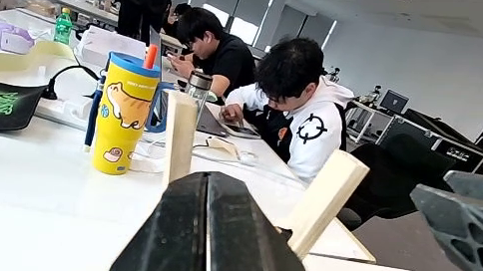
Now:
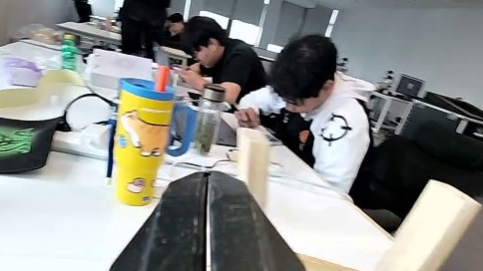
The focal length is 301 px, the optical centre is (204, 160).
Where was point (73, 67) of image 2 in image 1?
[66, 41]
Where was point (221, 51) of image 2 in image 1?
[215, 44]
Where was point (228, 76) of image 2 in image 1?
[219, 69]
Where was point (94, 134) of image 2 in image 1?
[78, 104]
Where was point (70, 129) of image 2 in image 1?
[55, 97]
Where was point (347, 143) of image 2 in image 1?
[320, 143]
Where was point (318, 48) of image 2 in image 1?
[306, 51]
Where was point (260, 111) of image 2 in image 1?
[245, 106]
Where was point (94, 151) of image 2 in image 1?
[75, 121]
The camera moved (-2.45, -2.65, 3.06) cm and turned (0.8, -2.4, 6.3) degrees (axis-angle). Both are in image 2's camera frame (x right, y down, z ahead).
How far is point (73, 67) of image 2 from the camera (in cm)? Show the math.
Match in image 1: (66, 41)
Lens distortion: small
With the camera's turn undone = (66, 41) rotated by (-0.8, 2.4, -6.3) degrees = (70, 63)
Shift in y = 63 − 67 = -4 px, too small to triangulate
Depth by eye ≈ 123.2 cm
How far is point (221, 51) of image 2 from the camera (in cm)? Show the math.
Match in image 1: (215, 44)
Lens distortion: small
With the camera's turn undone = (215, 44) rotated by (-0.8, 2.4, -6.3) degrees = (215, 47)
Shift in x = 215 − 221 = -6 px, too small to triangulate
Depth by eye ≈ 156.1 cm
